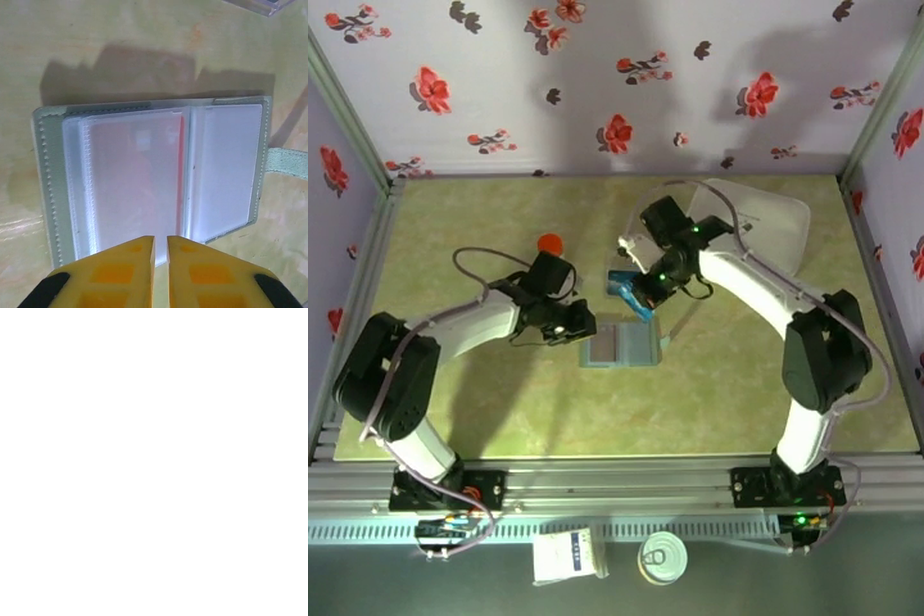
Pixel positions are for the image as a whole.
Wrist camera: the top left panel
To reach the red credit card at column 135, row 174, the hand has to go left.
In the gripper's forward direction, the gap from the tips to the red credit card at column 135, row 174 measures 3.8 cm.
